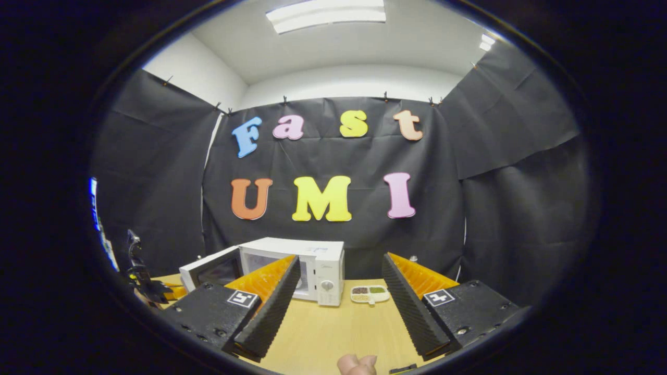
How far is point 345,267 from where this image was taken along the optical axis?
3.002ft

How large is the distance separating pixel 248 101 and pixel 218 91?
0.493 m

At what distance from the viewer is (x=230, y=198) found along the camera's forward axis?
40.00 inches

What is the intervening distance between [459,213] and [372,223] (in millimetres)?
627

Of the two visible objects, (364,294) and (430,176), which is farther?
(430,176)

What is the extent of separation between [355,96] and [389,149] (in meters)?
0.596

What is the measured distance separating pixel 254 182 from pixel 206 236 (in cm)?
62.5

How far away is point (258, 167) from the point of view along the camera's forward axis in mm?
1070

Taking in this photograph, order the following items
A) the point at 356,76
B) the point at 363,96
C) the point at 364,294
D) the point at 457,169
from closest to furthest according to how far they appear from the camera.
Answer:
the point at 364,294 < the point at 457,169 < the point at 363,96 < the point at 356,76

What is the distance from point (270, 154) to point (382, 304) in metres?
1.184

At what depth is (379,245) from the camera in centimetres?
93.0

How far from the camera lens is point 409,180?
0.976 meters

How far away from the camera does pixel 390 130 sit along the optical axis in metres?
1.061

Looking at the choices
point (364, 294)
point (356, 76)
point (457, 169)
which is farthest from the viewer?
point (356, 76)

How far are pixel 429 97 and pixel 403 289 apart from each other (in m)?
1.670

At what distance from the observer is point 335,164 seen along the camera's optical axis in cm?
106.6

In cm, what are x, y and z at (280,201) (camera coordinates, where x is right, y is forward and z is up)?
(-34.4, 102.3, -8.4)

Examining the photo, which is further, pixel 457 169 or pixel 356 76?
pixel 356 76

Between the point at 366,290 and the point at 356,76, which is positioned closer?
the point at 366,290

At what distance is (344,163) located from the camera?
1065 millimetres

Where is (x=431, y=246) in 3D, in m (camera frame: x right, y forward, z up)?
(0.630, 0.897, -0.417)

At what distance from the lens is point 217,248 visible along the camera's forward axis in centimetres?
94.4

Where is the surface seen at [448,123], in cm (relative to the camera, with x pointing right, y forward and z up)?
(87.3, 95.1, 58.0)
